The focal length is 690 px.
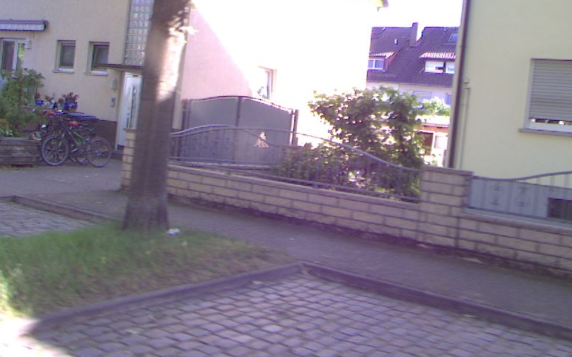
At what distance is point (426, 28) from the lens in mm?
61791

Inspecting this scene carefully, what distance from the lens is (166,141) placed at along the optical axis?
7221 millimetres

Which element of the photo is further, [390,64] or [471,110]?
[390,64]

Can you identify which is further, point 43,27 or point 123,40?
point 43,27

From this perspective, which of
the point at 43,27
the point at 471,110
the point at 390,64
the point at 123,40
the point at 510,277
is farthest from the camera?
the point at 390,64

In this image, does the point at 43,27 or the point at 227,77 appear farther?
the point at 43,27

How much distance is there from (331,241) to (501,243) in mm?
2179

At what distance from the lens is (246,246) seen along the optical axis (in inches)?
299

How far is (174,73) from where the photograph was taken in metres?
7.22

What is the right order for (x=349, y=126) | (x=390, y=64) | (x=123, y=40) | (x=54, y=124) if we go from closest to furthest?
(x=349, y=126) → (x=54, y=124) → (x=123, y=40) → (x=390, y=64)

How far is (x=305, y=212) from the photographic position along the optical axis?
32.5ft

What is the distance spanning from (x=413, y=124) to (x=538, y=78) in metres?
2.78

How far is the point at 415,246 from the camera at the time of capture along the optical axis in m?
8.92

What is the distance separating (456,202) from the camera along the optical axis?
8587 mm

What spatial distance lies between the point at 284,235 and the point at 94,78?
12496mm

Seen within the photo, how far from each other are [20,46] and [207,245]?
17.6 meters

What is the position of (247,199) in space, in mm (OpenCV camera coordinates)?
(-577, 303, 10516)

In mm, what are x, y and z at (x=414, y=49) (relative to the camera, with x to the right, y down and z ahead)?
(11418, -11026, 60348)

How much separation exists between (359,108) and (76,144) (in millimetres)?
6301

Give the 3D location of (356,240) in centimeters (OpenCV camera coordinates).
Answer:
(96, 80, 926)

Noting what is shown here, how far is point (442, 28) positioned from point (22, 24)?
46.0 m

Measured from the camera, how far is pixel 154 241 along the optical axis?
687 cm

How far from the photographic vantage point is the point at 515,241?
8.18 m
